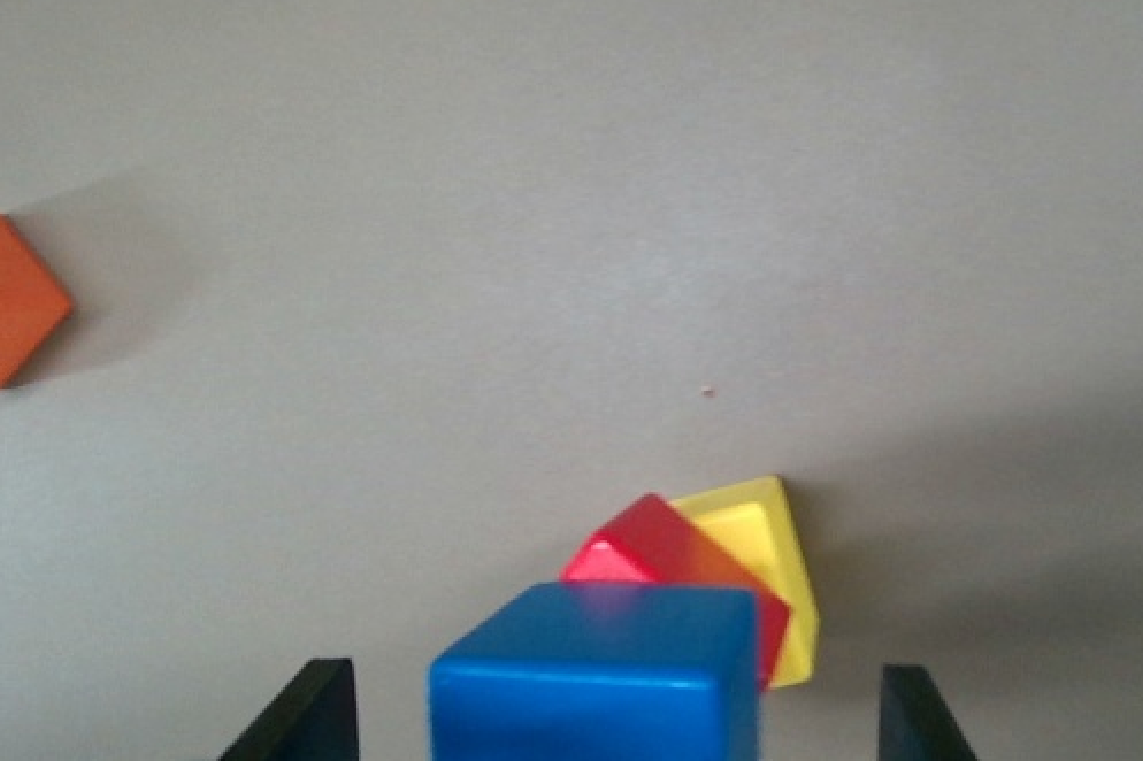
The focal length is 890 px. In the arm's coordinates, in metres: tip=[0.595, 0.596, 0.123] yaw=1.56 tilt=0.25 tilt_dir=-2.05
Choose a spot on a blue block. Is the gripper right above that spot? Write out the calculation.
Blue block: pixel (596, 706)
Spot straight below the gripper: (627, 688)
Gap right in the image: about 0.002 m
Gap up in the image: about 0.006 m, after correcting for the viewing angle (in raw pixels, the point is below the landing spot)
Image right, in the arm's axes = (cos(yaw), sin(yaw)) = (cos(1.56), sin(1.56)) = (0.011, 1.000)
Image up, in the arm's axes = (-sin(yaw), cos(yaw)) = (-1.000, 0.011)
Move = gap right * image right + gap up * image up = 0.002 * (0.011, 1.000) + 0.006 * (-1.000, 0.011) = (-0.006, 0.002) m
New position = tip + move = (0.595, 0.596) + (-0.006, 0.002) = (0.589, 0.598) m
Distance to move = sqrt((-0.006)^2 + 0.002^2) = 0.006 m
Lined up (within 0.02 m)? 0.006 < 0.02, so yes
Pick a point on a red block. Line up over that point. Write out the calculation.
Red block: pixel (647, 543)
Spot straight below the gripper: (627, 688)
Gap right in the image: about -0.008 m, after correcting for the viewing angle (in raw pixels, the point is right of the landing spot)
Gap up in the image: about 0.018 m
Image right, in the arm's axes = (cos(yaw), sin(yaw)) = (cos(1.56), sin(1.56)) = (0.011, 1.000)
Image up, in the arm's axes = (-sin(yaw), cos(yaw)) = (-1.000, 0.011)
Move = gap right * image right + gap up * image up = -0.008 * (0.011, 1.000) + 0.018 * (-1.000, 0.011) = (-0.018, -0.008) m
New position = tip + move = (0.595, 0.596) + (-0.018, -0.008) = (0.577, 0.588) m
Distance to move = sqrt((-0.018)^2 + (-0.008)^2) = 0.01970 m
Lined up to begin with (within 0.02 m)? 0.01970 < 0.02, so yes
